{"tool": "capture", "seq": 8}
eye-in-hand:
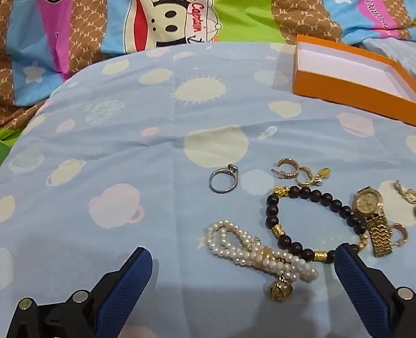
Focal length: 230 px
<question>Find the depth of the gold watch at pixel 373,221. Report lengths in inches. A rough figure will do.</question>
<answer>5</answer>
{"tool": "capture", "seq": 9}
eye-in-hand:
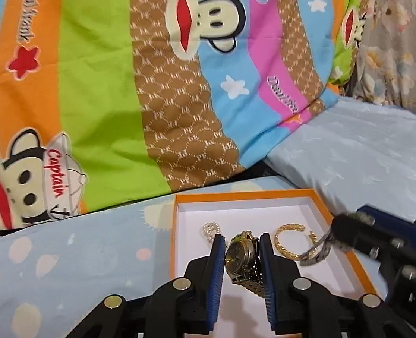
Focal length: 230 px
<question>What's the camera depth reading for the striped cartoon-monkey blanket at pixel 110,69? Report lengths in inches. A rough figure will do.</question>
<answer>14</answer>
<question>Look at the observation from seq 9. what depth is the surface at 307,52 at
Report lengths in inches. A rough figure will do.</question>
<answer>23</answer>
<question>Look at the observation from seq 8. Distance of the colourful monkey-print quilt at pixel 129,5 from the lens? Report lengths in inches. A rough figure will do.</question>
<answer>16</answer>
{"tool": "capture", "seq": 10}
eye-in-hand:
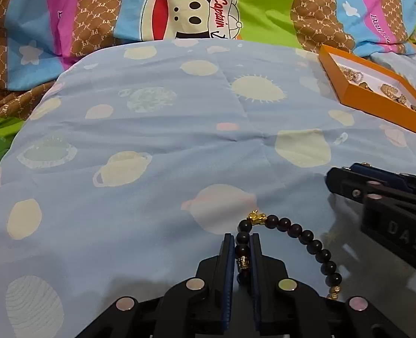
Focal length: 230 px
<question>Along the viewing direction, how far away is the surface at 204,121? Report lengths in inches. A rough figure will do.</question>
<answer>8</answer>
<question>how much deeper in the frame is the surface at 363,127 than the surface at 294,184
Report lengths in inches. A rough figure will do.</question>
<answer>2</answer>
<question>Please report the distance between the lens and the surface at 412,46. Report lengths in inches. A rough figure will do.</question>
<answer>22</answer>
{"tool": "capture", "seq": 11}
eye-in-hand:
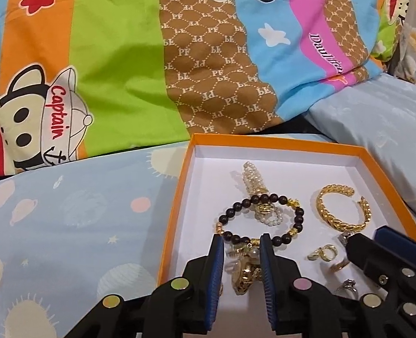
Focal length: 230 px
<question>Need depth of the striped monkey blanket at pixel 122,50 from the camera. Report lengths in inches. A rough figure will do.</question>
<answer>11</answer>
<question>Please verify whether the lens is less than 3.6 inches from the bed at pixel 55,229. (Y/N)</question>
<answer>N</answer>
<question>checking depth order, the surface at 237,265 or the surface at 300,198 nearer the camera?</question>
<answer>surface at 237,265</answer>
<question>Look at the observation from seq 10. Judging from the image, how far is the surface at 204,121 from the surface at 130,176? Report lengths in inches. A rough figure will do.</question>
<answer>3</answer>
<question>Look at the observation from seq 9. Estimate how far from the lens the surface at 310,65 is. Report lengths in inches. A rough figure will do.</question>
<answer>23</answer>
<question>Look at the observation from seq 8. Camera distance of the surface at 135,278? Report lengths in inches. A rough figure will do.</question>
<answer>4</answer>
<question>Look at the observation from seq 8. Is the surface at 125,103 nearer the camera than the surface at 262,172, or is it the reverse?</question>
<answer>surface at 262,172</answer>
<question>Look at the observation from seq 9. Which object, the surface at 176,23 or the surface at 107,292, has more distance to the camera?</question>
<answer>surface at 176,23</answer>
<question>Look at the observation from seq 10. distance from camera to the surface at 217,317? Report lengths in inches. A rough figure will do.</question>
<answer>2</answer>
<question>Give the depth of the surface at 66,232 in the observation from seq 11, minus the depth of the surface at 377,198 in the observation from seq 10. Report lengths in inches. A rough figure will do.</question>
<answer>4</answer>
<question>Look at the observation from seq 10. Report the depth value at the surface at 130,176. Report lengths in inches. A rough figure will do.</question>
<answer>6</answer>
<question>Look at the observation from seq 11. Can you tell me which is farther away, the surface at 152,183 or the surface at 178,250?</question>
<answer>surface at 152,183</answer>
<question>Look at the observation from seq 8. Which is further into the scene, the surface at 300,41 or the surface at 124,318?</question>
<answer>surface at 300,41</answer>
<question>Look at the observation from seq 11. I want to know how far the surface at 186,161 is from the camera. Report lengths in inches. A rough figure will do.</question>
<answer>8</answer>
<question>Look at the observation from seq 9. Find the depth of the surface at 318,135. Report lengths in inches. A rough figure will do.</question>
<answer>18</answer>
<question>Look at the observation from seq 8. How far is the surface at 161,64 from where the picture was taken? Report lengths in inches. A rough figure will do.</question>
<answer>13</answer>
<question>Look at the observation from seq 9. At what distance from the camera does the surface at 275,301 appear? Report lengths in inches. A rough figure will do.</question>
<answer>3</answer>
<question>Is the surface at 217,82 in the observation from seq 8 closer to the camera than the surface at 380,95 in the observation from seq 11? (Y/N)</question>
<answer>Y</answer>
